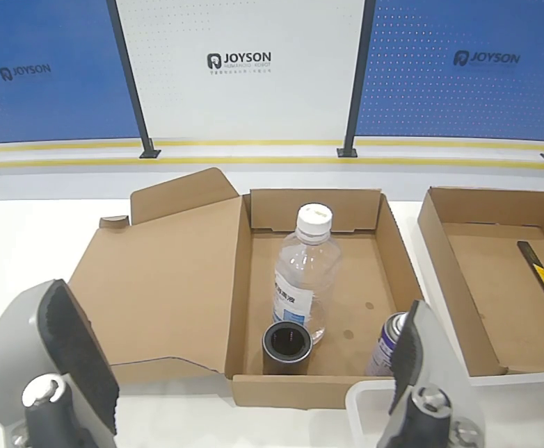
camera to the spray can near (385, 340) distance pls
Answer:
The distance between the lens and the spray can near (385, 340) is 1.0ft.
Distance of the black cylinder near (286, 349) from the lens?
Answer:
As far as I can tell, the black cylinder near (286, 349) is 1.1ft from the camera.
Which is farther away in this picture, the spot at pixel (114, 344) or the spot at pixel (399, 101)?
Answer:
Depth comparison of the spot at pixel (114, 344) and the spot at pixel (399, 101): the farther is the spot at pixel (399, 101).
